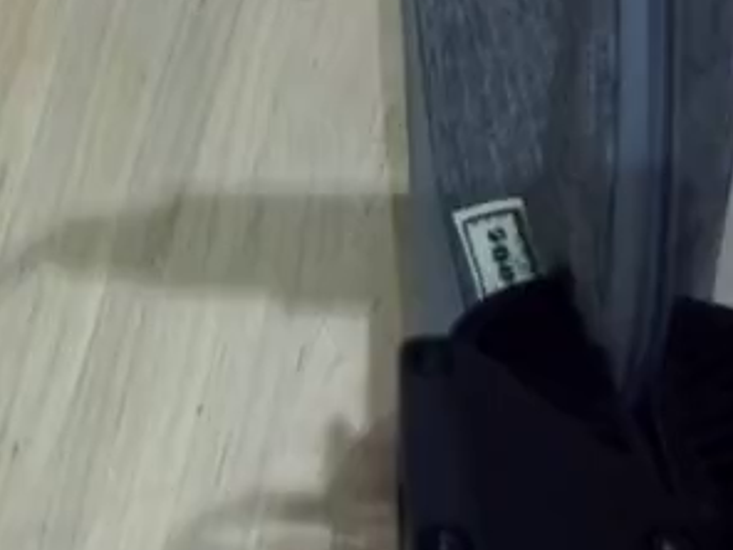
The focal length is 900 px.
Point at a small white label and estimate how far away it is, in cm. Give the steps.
Position in the image: (491, 226)
Opposite edges: (467, 254), (529, 236)
Size in pixels = sqrt((529 - 467)**2 + (254 - 236)**2) = 65 px
Actual size ~ 1.4 cm
Distance = focal length * actual size / size in pixels = 900 * 1.4 / 65 = 19.4 cm
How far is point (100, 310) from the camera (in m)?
0.256
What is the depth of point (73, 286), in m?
0.257
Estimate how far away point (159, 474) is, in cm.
25.3
